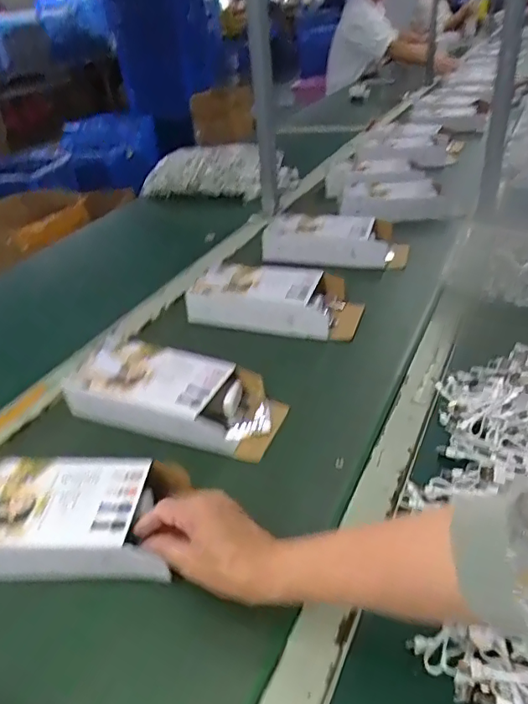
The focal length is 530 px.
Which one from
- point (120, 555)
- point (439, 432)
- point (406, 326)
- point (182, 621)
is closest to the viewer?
point (120, 555)

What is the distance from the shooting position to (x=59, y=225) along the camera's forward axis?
6.888 ft

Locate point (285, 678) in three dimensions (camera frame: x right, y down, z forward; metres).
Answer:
(0.016, 0.239, 0.391)

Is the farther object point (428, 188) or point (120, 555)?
point (428, 188)

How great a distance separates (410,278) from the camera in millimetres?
921

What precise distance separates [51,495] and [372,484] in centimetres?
30.2

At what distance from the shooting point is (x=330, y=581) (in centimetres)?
36.1

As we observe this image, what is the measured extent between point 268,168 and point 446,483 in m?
0.798

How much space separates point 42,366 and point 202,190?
2.105 feet

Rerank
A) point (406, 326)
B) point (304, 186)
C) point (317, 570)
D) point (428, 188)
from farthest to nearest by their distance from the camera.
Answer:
1. point (304, 186)
2. point (428, 188)
3. point (406, 326)
4. point (317, 570)

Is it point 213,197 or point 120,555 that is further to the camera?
point 213,197

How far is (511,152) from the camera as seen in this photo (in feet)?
4.065

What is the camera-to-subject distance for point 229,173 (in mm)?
1246

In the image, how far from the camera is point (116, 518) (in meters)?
0.460

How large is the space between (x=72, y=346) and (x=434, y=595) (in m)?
1.319

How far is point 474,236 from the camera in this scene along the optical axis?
2.553 ft

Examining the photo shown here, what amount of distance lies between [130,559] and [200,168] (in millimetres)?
1025

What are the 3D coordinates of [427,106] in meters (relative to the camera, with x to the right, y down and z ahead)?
(0.521, -0.780, 1.700)

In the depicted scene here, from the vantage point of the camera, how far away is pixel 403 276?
922 millimetres

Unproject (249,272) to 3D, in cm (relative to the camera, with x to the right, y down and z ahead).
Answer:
(-2.3, -12.2, 82.2)

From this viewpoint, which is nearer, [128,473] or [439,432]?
[128,473]

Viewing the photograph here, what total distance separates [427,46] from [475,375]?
6.995ft

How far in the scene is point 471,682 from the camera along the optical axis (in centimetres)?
36.0
